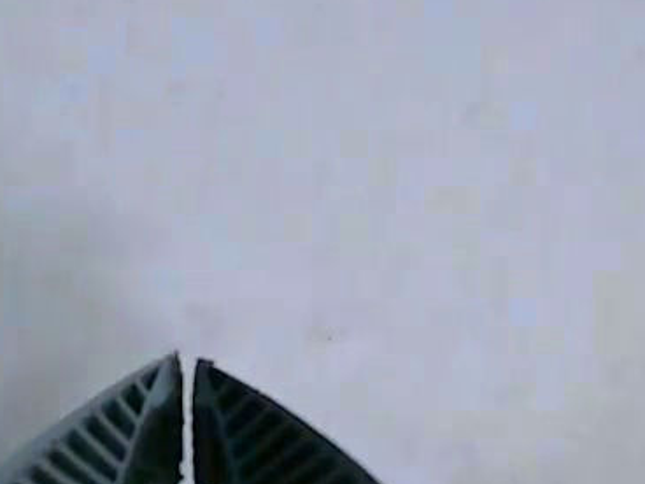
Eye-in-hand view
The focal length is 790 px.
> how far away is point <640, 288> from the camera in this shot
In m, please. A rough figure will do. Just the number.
0.17
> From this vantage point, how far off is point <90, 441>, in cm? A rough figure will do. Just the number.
10
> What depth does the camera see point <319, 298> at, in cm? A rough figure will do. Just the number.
16
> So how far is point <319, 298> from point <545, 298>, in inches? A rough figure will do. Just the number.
2
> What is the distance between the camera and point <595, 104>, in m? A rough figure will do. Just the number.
0.18
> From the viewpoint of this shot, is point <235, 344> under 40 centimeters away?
Yes.
